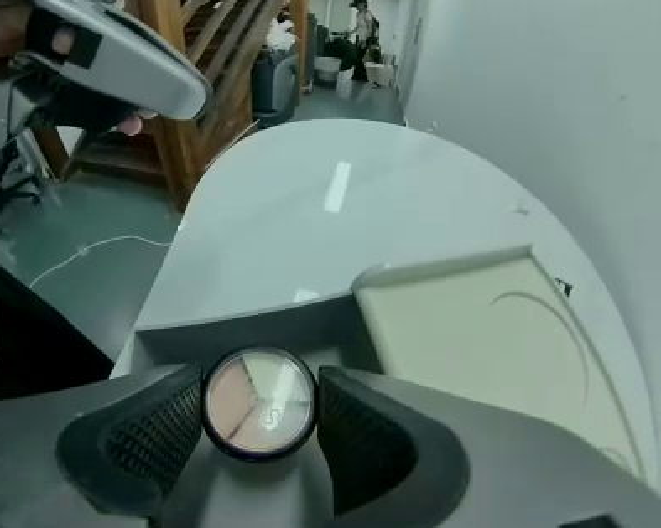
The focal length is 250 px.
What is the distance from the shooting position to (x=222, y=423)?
8.2cm

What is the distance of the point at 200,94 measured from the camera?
10.4 centimetres

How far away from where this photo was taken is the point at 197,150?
1089 millimetres

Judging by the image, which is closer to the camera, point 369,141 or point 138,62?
point 138,62

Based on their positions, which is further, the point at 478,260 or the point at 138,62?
the point at 478,260

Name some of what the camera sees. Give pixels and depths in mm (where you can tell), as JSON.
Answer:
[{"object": "round compact", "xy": [259, 404], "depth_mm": 89}, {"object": "open box", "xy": [497, 331]}]

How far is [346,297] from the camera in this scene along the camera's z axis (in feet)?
0.456

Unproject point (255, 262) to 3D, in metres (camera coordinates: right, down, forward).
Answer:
(-0.069, -0.001, 0.228)

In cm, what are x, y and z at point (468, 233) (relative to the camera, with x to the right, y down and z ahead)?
(16.8, -3.4, 30.3)

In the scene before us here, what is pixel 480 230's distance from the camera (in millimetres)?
311

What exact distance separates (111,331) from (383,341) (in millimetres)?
1208

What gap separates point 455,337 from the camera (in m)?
0.125

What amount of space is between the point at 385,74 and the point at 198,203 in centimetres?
436.5

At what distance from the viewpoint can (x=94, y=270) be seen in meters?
0.944

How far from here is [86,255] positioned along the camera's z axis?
97.6 centimetres

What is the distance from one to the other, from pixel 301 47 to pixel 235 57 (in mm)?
1230

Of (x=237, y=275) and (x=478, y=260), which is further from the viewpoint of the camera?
(x=237, y=275)

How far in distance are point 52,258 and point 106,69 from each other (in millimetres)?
1684
